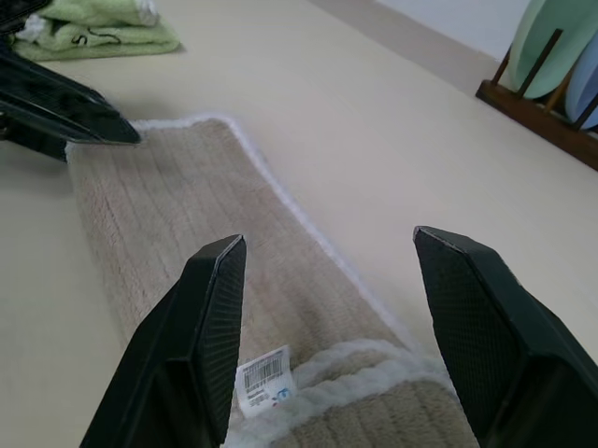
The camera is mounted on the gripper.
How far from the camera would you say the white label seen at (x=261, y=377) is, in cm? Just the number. 14.8
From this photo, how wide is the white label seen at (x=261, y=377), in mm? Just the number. 23
